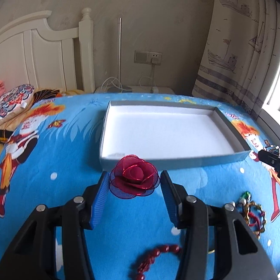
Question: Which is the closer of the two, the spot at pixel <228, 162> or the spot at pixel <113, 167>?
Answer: the spot at pixel <113, 167>

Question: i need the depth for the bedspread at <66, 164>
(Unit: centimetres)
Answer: 19.2cm

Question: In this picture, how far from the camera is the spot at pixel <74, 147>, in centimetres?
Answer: 21.9cm

